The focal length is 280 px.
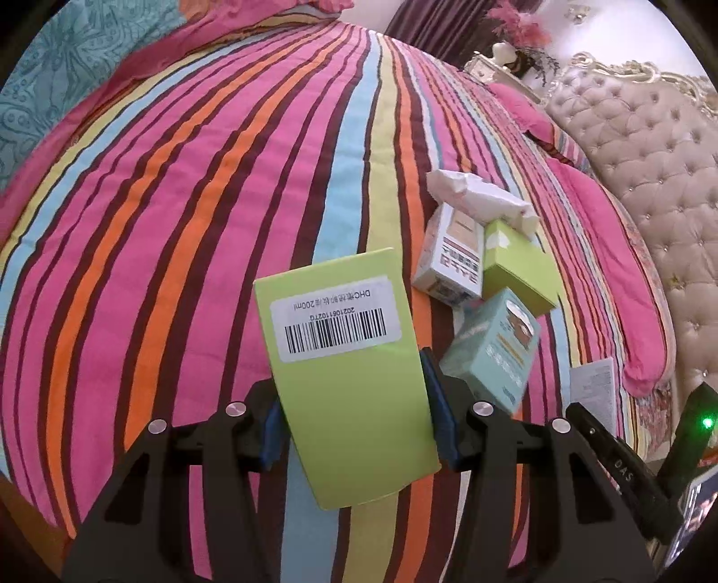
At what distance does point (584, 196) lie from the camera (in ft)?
1.803

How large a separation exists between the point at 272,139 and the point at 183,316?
0.612 feet

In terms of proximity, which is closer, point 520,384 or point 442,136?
point 520,384

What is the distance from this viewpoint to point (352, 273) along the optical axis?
0.090m

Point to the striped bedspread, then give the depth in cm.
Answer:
(180,224), 16.1 cm

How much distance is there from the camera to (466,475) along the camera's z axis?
155 mm

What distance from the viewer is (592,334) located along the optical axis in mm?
308

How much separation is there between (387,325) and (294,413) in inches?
1.68

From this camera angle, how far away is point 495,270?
19.9 centimetres

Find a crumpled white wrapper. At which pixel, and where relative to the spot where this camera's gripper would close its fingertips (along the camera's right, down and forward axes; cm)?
[480, 197], offset (10.7, -11.7, 8.6)

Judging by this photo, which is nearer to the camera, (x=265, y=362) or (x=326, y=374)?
(x=326, y=374)

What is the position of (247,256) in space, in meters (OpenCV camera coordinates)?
(-0.074, -0.023, 0.171)

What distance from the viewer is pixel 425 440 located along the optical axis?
0.086 m

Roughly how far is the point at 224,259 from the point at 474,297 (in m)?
0.178

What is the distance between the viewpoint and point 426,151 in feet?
1.040

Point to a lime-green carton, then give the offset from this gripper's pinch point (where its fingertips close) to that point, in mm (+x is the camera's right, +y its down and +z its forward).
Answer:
[346,372], offset (-4, -9, -45)

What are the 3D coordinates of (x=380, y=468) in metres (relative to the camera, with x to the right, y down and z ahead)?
(0.008, 0.063, 0.084)

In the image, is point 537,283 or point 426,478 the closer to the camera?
point 426,478

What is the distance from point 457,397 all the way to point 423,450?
0.024 m

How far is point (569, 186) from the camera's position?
58.4cm
